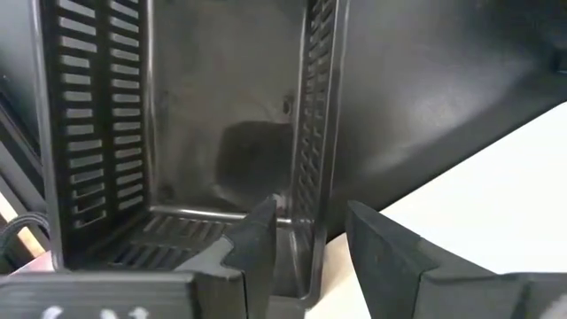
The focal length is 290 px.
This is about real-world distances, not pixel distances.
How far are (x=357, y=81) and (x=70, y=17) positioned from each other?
128mm

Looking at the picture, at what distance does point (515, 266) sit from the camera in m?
0.159

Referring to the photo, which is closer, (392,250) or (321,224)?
(392,250)

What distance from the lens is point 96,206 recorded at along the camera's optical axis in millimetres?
130

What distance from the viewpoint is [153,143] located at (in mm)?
163

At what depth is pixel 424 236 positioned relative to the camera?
158 millimetres

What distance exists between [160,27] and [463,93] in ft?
0.529

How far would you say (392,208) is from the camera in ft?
0.520

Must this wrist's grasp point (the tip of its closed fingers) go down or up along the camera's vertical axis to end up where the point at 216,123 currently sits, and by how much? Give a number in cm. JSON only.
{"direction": "up", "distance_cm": 4.0}

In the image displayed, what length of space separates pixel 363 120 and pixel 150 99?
0.383 feet

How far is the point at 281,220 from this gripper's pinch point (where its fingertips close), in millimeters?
58

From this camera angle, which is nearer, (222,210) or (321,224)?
(321,224)

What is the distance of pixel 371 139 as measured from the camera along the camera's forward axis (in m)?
0.153

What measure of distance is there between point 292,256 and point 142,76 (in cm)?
12.4

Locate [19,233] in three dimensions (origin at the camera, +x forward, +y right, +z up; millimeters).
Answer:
(161, -152, -40)

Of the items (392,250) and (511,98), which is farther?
(511,98)

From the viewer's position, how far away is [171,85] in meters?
0.156

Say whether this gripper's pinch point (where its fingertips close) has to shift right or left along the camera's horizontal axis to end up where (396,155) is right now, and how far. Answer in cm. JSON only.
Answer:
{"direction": "right", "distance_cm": 4.9}

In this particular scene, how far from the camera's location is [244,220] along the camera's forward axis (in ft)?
0.283

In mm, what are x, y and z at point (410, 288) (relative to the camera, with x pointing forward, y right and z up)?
(61, 27, -27)

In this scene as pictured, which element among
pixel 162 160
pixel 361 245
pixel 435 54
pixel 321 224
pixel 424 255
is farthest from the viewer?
pixel 162 160

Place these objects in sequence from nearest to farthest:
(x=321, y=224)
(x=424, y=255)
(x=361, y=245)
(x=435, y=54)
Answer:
(x=424, y=255) → (x=361, y=245) → (x=321, y=224) → (x=435, y=54)

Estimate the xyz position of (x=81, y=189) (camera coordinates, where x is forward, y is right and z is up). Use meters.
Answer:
(0.122, -0.088, -0.012)

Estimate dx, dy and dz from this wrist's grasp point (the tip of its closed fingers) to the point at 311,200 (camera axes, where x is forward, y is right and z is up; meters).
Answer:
(0.015, 0.001, 0.002)

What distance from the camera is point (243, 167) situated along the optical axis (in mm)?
162

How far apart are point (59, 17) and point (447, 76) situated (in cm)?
17.2

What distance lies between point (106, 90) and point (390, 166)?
146 millimetres
